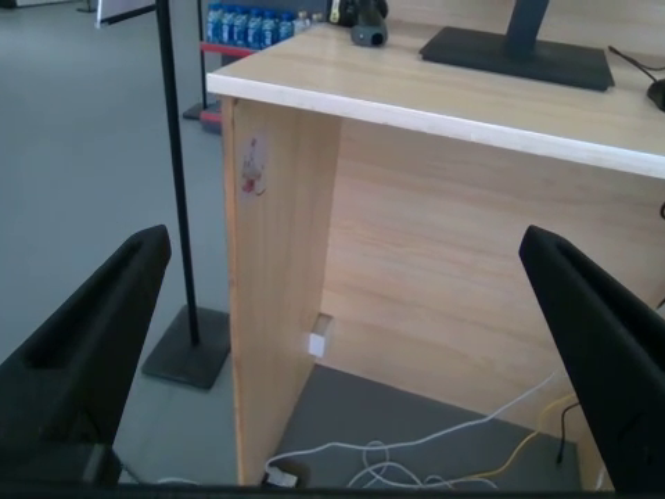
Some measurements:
**Question:** I need to know which is nearer the camera, point (160,165) or point (125,444).
**Answer:** Point (125,444).

**Question:** Find the distance between point (265,466) and the camera.
**Answer:** 105.2 cm.

**Question:** Please give distance of point (186,420) from point (125,444).
**Answer:** 15.3 cm.

**Question:** What's the depth to point (363,473)?
**Answer:** 109.8 cm.

**Question:** Point (424,441) — depth?
**Answer:** 116.8 cm.

